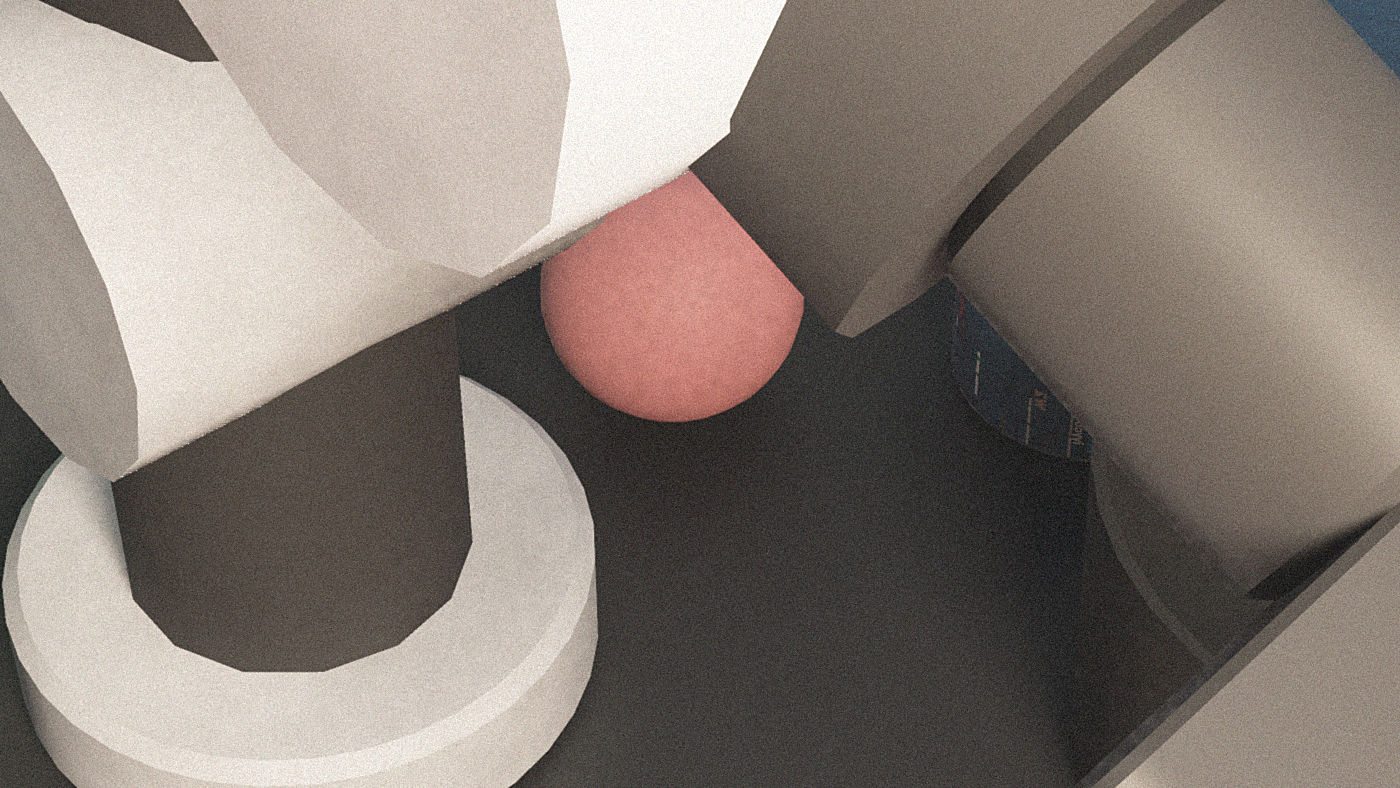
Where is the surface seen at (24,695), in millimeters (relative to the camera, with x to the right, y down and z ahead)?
(-158, 70, 779)

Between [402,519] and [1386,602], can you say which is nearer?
[1386,602]

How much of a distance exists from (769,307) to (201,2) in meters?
0.420

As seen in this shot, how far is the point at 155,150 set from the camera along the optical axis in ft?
2.057

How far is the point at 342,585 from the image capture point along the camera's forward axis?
0.734 meters

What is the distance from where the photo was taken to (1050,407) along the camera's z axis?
82.9cm

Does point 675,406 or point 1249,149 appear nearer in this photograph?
point 1249,149

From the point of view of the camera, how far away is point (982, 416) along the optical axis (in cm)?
84.9

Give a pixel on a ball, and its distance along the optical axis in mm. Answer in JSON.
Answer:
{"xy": [669, 307], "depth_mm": 808}

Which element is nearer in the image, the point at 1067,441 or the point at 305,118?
the point at 305,118

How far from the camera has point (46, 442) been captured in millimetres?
851

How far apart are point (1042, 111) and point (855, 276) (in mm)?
29

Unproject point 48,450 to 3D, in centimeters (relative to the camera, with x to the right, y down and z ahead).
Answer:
(-16.6, 1.4, 84.9)

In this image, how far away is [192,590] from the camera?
2.420 ft

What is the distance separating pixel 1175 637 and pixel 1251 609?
0.131 m

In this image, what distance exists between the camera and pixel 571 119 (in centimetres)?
34.1

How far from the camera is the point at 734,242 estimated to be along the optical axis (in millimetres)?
814

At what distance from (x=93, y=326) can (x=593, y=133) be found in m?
0.312
